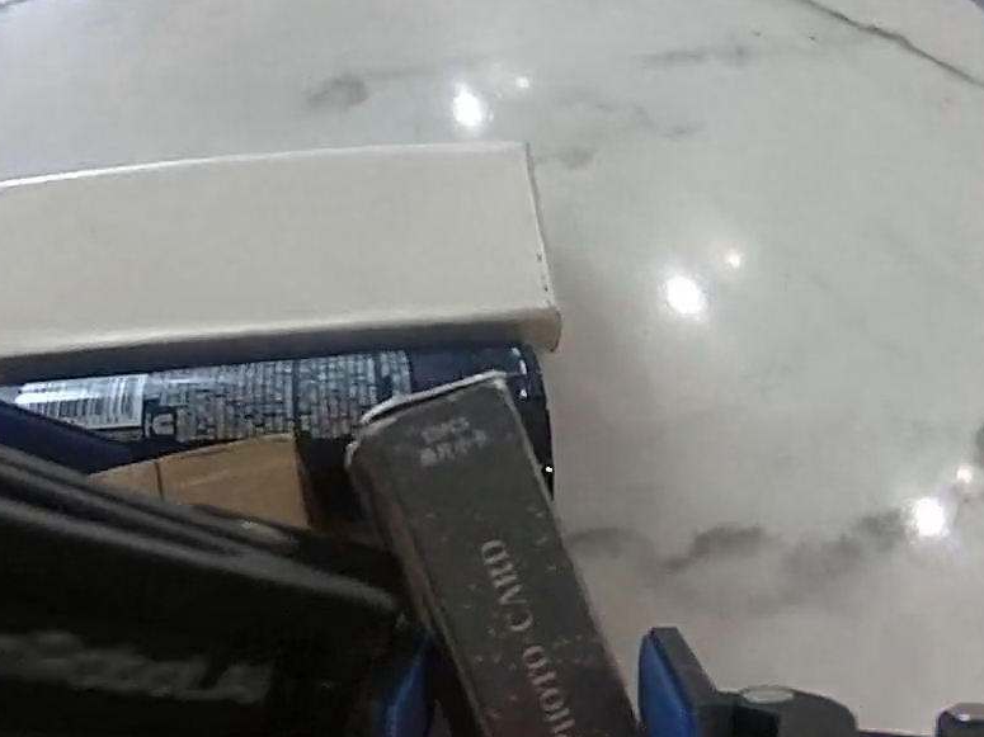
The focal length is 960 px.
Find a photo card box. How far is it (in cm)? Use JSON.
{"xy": [518, 626], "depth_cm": 13.2}
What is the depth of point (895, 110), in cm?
32.4
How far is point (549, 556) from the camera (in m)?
0.135
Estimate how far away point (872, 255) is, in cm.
28.6
